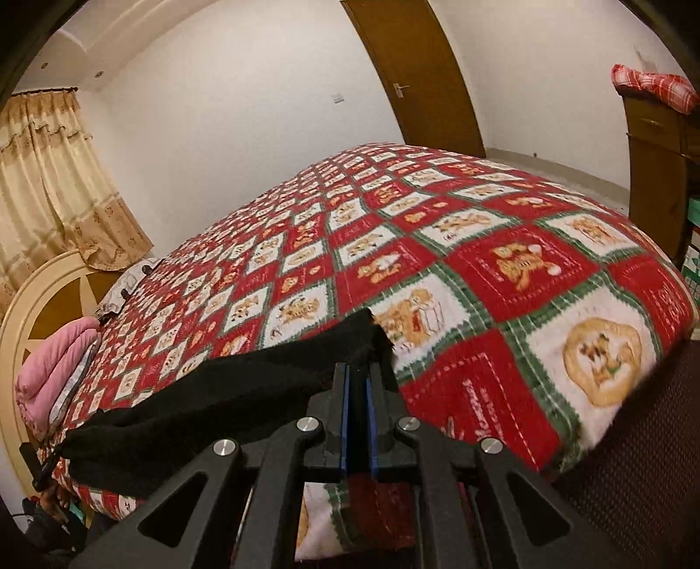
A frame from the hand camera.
pixel (235, 130) camera distance (m):
1.880
pixel (423, 124) camera distance (m):
2.148
pixel (387, 84) camera distance (m):
1.870
pixel (473, 286) camera distance (m):
0.167
pixel (458, 343) camera distance (m):
0.139
pixel (280, 281) camera distance (m):
0.393
pixel (489, 400) depth value (m):
0.107
